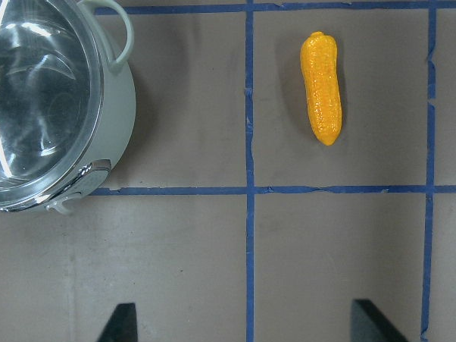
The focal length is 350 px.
Query: How far forward along the approach axis does the lid located at (x=22, y=48) sit relative to the gripper's fingertips, in cm? No need to be exact.
Result: 21 centimeters
Query: Looking at the image, is the lid located at (x=22, y=48) situated on the gripper's left or right?
Result: left
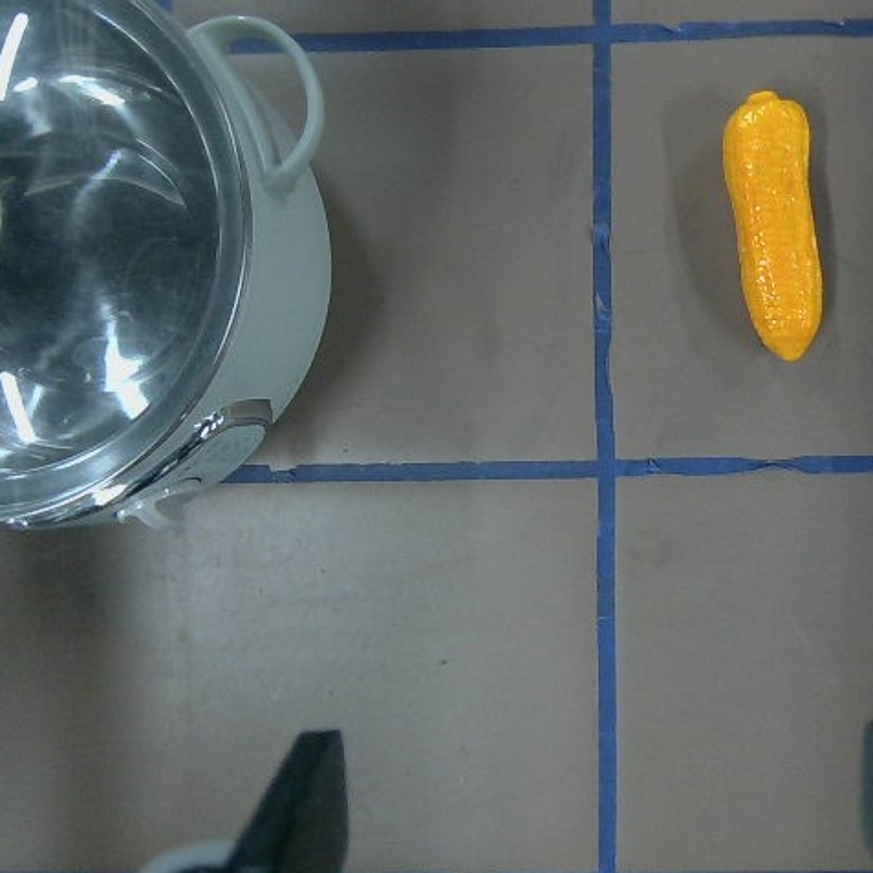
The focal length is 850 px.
Query: How far forward along the approach axis does the lid located at (x=97, y=200) sit relative to the gripper's fingertips, in cm? No need to be exact.
Result: 24 centimeters
Query: Looking at the image, is the lid located at (x=97, y=200) situated on the gripper's left or right?
Result: left
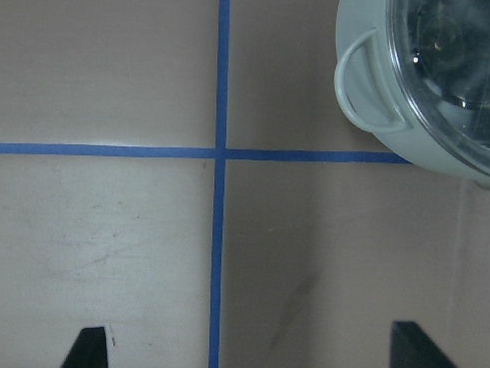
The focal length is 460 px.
Query: How far forward along the approach axis does the lid located at (x=457, y=31) sit relative to the gripper's fingertips, in cm? No need to be exact.
Result: 24 centimeters
Query: Looking at the image, is the lid located at (x=457, y=31) situated on the gripper's left or right?
Result: right
